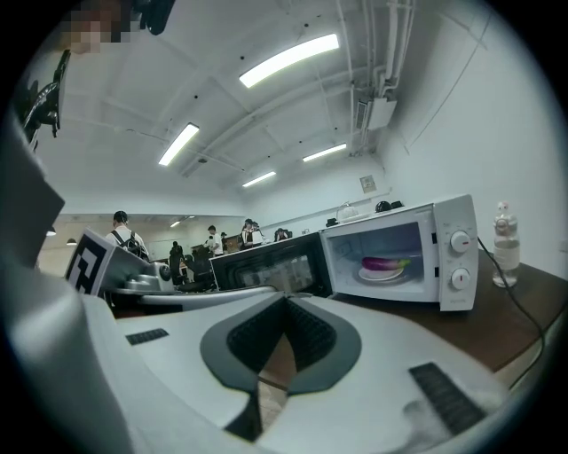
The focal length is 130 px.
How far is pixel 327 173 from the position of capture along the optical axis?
14.019 ft

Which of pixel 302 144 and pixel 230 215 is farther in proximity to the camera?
pixel 230 215

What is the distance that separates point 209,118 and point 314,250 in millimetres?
3139

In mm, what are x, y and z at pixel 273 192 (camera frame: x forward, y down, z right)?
(4958, -1176, -426)

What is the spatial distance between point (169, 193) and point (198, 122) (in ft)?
6.850

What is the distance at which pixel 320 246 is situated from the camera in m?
0.443

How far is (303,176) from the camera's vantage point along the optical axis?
453.9 cm

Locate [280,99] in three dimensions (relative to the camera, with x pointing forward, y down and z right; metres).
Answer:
(2.013, -2.374, -0.098)

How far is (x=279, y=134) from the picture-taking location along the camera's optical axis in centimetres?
298.9

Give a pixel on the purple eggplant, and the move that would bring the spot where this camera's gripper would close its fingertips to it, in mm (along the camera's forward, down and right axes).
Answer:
(384, 263), offset (262, 77, 331)

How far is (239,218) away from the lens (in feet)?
17.668

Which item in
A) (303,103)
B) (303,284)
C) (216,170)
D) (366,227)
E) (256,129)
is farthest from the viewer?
(216,170)

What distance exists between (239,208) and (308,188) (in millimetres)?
2748

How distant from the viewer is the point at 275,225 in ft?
16.310

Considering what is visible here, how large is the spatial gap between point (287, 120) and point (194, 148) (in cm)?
232.5

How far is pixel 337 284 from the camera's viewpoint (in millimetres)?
430

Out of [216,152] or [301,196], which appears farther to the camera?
[301,196]

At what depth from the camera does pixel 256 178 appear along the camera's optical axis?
423.6 centimetres
